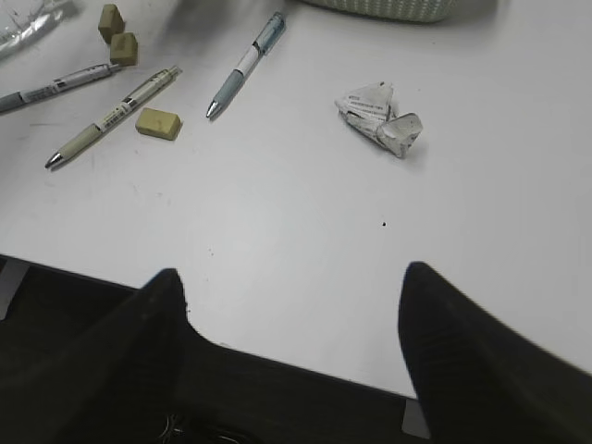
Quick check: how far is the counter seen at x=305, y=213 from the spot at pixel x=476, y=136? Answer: 6.3 inches.
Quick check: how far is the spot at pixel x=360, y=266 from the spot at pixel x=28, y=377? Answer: 11.0 inches.
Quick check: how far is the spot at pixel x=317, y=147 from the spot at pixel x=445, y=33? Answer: 7.0 inches.
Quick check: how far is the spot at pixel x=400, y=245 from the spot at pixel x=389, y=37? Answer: 8.4 inches.
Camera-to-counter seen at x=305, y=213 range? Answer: 14.1 inches.
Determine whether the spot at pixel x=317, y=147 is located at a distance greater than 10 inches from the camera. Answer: Yes.
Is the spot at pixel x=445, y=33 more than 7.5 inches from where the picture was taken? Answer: Yes.
